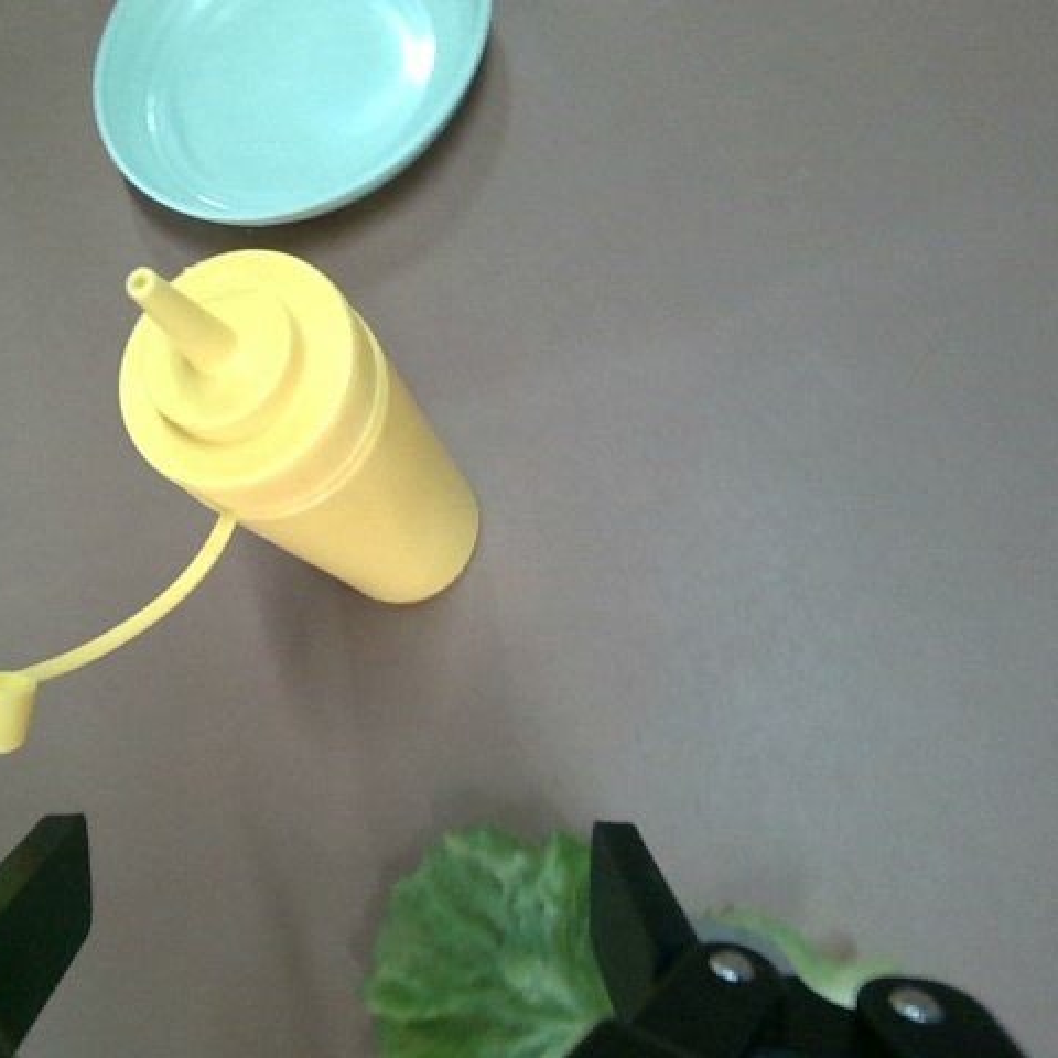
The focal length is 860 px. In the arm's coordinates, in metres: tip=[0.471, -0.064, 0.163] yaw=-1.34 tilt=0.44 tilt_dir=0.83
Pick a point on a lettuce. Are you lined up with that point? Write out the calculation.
Lettuce: pixel (483, 959)
Spot straight below the gripper: (487, 791)
Offset right in the image ≈ -0.001 m
Offset up in the image ≈ -0.056 m
Image right, in the arm's axes = (cos(yaw), sin(yaw)) = (cos(-1.34), sin(-1.34)) = (0.229, -0.973)
Image up, in the arm's axes = (-sin(yaw), cos(yaw)) = (0.973, 0.229)
Move = offset right × image right + offset up × image up = -0.001 × (0.229, -0.973) + (-0.056) × (0.973, 0.229) = (-0.055, -0.012) m
Goal = tip + move = (0.471, -0.064) + (-0.055, -0.012) = (0.416, -0.076) m
Length of the move = √((-0.055)² + (-0.012)²) = 0.056 m
Lined up (within 0.02 m)? 0.056 ≥ 0.02, so no
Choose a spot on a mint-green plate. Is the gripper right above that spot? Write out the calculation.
Mint-green plate: pixel (245, 111)
Spot straight below the gripper: (487, 791)
Offset right in the image ≈ -0.108 m
Offset up in the image ≈ 0.321 m
Image right, in the arm's axes = (cos(yaw), sin(yaw)) = (cos(-1.34), sin(-1.34)) = (0.229, -0.973)
Image up, in the arm's axes = (-sin(yaw), cos(yaw)) = (0.973, 0.229)
Move = offset right × image right + offset up × image up = -0.108 × (0.229, -0.973) + 0.321 × (0.973, 0.229) = (0.288, 0.179) m
Goal = tip + move = (0.471, -0.064) + (0.288, 0.179) = (0.759, 0.115) m
Length of the move = √(0.288² + 0.179²) = 0.339 m
Lined up (within 0.02 m)? 0.339 ≥ 0.02, so no
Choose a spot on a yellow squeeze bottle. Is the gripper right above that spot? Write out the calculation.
Yellow squeeze bottle: pixel (263, 397)
Spot straight below the gripper: (487, 791)
Offset right in the image ≈ -0.019 m
Offset up in the image ≈ 0.092 m
Image right, in the arm's axes = (cos(yaw), sin(yaw)) = (cos(-1.34), sin(-1.34)) = (0.229, -0.973)
Image up, in the arm's axes = (-sin(yaw), cos(yaw)) = (0.973, 0.229)
Move = offset right × image right + offset up × image up = -0.019 × (0.229, -0.973) + 0.092 × (0.973, 0.229) = (0.085, 0.040) m
Goal = tip + move = (0.471, -0.064) + (0.085, 0.040) = (0.556, -0.024) m
Length of the move = √(0.085² + 0.040²) = 0.094 m
Lined up (within 0.02 m)? 0.094 ≥ 0.02, so no
